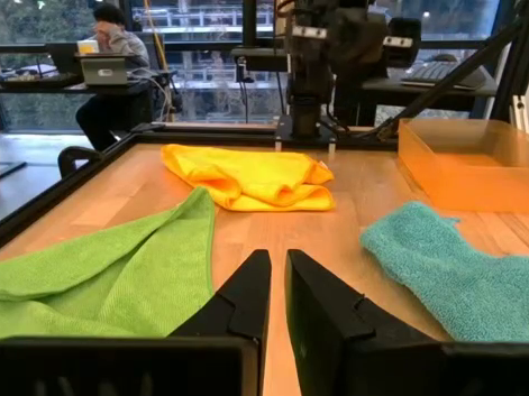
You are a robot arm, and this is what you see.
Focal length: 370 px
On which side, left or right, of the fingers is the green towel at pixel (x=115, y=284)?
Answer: Left.
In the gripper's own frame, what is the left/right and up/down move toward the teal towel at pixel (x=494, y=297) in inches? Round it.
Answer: Right by 8 inches, down by 5 inches.
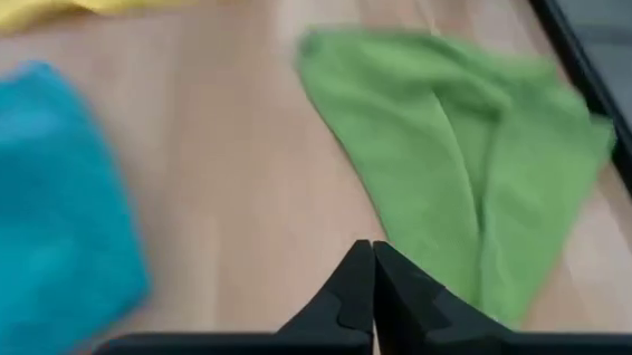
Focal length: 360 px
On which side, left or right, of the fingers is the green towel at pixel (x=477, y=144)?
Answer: Right.
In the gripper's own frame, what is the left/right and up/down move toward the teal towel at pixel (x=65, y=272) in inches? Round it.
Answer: Left by 7 inches, down by 2 inches.
